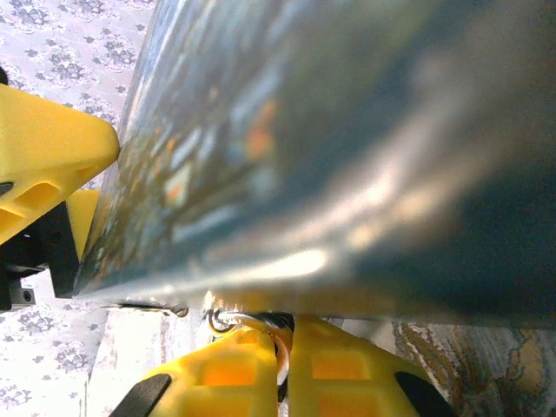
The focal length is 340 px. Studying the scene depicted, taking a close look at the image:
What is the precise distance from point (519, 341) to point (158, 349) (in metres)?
0.263

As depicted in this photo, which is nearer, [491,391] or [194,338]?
[491,391]

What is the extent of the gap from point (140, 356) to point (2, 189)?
0.877 ft

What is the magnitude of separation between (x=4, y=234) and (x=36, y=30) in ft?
1.886

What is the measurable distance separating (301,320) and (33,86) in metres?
0.620

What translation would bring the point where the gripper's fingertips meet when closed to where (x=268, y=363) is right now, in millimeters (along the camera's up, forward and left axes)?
(4, -25, 3)

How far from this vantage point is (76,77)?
547 mm

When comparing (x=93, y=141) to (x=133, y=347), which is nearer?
(x=93, y=141)

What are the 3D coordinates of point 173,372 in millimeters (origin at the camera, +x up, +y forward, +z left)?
(-32, 65, 21)

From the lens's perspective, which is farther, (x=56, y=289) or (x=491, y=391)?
(x=56, y=289)

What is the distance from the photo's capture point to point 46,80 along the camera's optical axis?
20.76 inches

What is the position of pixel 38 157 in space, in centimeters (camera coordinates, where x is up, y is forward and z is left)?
(1.5, 9.9, 7.1)

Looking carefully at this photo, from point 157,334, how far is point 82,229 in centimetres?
13.4

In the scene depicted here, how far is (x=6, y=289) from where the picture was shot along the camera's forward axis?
0.150m

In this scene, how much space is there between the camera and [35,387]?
535 millimetres

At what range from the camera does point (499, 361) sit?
70mm

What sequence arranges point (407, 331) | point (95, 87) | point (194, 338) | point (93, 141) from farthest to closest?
point (95, 87) > point (194, 338) > point (93, 141) > point (407, 331)

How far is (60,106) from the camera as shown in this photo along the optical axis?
11.0cm

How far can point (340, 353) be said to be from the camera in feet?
0.238

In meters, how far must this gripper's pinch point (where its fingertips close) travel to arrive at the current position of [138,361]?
0.276

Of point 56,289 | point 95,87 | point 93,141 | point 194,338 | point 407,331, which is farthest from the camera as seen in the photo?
point 95,87

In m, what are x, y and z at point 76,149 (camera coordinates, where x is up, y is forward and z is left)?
(0.019, 0.108, 0.065)

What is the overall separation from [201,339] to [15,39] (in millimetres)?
571

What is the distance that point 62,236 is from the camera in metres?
0.185

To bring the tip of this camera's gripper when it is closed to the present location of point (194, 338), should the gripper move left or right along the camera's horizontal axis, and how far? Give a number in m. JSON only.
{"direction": "left", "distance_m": 0.054}

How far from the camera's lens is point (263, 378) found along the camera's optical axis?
0.207 ft

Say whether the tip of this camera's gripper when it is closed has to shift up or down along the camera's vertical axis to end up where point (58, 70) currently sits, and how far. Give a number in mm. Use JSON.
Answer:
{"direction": "up", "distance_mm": 255}
